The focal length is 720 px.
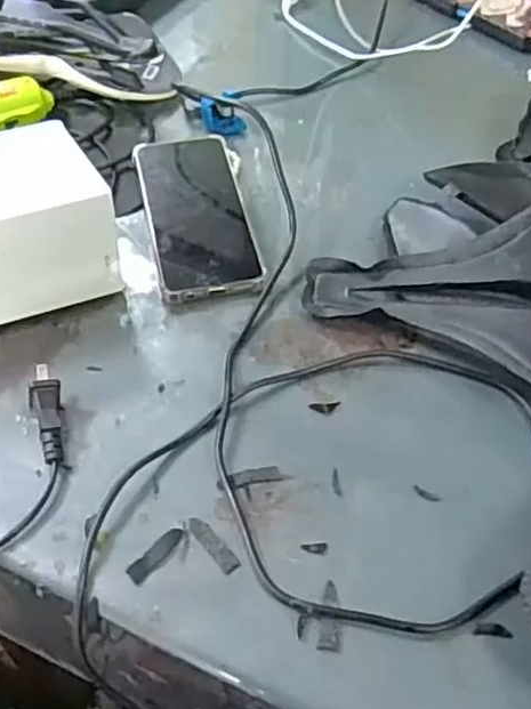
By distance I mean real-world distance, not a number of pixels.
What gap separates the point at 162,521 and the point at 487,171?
1.235 ft

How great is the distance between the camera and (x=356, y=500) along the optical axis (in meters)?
0.43

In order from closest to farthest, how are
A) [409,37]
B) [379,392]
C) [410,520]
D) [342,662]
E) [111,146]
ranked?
[342,662] < [410,520] < [379,392] < [111,146] < [409,37]

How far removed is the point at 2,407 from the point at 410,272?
0.970 feet

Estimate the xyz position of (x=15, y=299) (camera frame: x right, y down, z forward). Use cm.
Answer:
(-17.4, -3.8, 49.3)

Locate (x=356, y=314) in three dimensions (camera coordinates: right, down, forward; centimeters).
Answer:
(6.3, -2.8, 50.7)

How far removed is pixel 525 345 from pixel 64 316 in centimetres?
31.6

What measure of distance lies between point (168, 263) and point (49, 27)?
0.27 meters

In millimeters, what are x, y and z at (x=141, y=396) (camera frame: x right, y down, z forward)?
(-82, 28, 473)

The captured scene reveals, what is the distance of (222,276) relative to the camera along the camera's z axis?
0.53 metres

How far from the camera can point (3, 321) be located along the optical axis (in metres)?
0.50

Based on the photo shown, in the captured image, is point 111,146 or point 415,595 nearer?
point 415,595

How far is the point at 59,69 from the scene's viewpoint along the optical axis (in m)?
0.66

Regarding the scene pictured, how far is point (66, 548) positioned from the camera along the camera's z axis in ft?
1.32

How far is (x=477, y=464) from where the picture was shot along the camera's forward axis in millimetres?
456

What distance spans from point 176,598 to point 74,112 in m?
0.47

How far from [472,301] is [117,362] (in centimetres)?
25.1

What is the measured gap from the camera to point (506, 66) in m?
0.76

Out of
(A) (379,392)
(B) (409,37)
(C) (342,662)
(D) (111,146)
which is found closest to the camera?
(C) (342,662)

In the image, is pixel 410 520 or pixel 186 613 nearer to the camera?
pixel 186 613

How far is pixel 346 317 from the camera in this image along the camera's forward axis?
1.684ft

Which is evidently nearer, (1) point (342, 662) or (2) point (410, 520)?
(1) point (342, 662)

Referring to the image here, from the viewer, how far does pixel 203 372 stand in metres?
0.48
